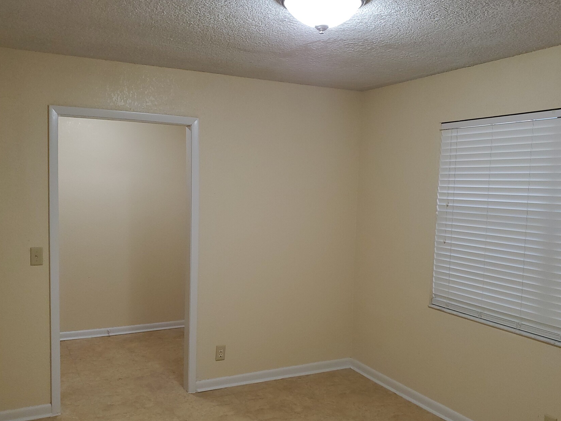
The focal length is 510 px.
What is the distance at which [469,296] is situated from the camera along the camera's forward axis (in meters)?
3.45

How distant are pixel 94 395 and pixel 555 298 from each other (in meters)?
3.24

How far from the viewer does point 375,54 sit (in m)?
3.18

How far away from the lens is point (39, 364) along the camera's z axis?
345 centimetres

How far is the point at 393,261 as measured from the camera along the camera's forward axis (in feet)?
13.6

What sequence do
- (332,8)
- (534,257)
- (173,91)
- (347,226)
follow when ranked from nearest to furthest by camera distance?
1. (332,8)
2. (534,257)
3. (173,91)
4. (347,226)

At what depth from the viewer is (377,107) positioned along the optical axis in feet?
14.2

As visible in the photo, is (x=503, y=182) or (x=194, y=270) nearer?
(x=503, y=182)

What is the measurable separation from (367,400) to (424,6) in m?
2.84

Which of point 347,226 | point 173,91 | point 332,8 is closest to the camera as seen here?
point 332,8

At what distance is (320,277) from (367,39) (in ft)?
7.28

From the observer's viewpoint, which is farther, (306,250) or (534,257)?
(306,250)

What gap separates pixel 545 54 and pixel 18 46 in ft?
10.4

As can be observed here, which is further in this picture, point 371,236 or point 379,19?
point 371,236

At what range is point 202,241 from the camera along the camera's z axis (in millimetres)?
3950

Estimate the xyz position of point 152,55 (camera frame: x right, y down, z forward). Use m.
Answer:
(-0.82, -1.00, 3.36)

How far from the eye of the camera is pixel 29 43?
316 cm

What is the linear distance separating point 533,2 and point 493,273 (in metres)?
1.69

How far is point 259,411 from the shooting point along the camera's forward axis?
365cm

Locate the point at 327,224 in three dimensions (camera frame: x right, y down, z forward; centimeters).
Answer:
(41, 12, 446)

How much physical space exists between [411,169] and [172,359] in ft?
8.90

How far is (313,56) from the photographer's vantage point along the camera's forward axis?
129 inches

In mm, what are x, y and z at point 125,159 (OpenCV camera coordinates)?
(-1601, -521, 5323)
